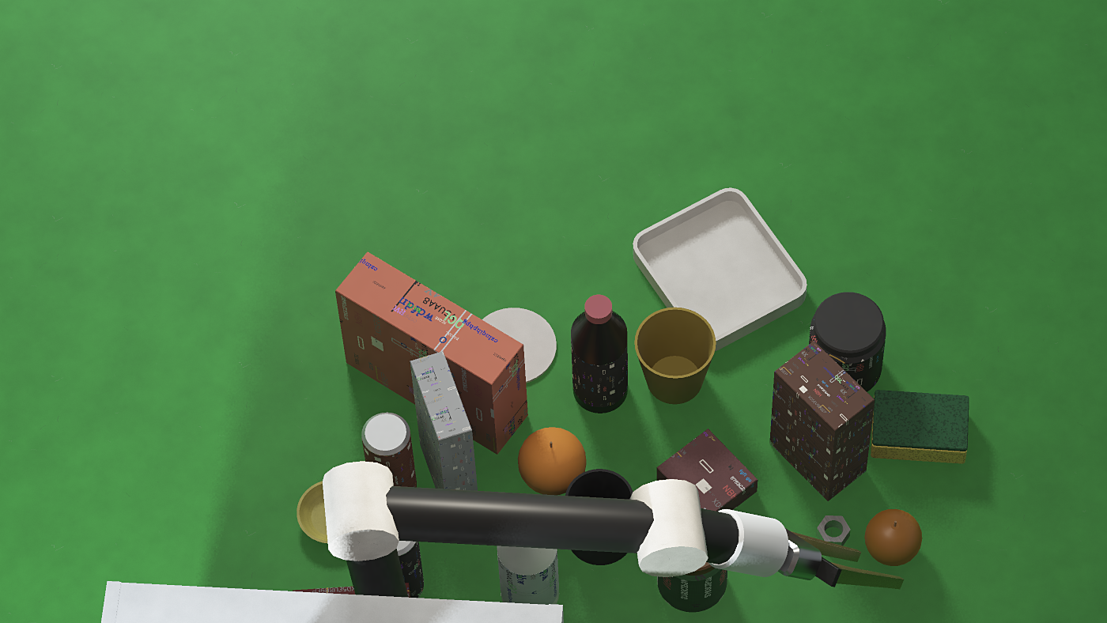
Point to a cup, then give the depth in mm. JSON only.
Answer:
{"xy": [674, 353], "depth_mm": 3981}

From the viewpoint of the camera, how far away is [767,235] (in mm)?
4047

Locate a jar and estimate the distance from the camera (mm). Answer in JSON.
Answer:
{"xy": [851, 335], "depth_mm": 3875}

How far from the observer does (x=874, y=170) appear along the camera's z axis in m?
4.107

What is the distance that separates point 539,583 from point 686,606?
172 mm

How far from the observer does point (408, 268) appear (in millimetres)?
4056

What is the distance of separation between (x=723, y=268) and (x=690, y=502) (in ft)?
2.342

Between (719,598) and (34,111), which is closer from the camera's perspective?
(719,598)

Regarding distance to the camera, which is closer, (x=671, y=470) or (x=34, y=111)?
(x=671, y=470)

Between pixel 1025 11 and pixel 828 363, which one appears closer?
pixel 828 363

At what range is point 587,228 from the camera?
4077 mm

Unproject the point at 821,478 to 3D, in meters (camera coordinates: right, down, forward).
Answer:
(0.296, 0.185, 3.867)

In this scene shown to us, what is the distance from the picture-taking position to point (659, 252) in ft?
13.303

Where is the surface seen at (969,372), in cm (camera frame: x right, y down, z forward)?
(47.3, 7.0, 397.0)

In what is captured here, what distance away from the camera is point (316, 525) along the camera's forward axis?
12.761 feet

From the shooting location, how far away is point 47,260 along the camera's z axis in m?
4.072

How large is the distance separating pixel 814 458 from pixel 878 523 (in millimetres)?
101

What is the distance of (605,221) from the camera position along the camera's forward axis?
13.388 feet

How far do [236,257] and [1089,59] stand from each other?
104.4cm
